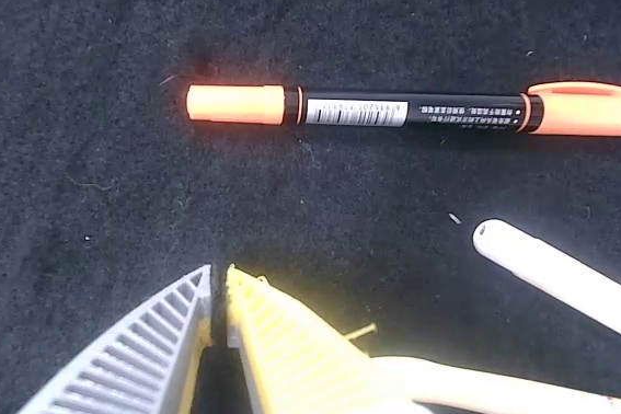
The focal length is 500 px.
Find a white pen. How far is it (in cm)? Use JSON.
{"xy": [556, 276], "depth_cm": 14.5}
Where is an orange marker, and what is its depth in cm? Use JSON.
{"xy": [403, 111], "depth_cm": 15.0}
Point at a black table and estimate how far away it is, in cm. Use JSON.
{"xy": [43, 106], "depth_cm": 15.7}
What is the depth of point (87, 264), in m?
0.15
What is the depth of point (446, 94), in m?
0.15
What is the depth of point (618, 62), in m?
0.16
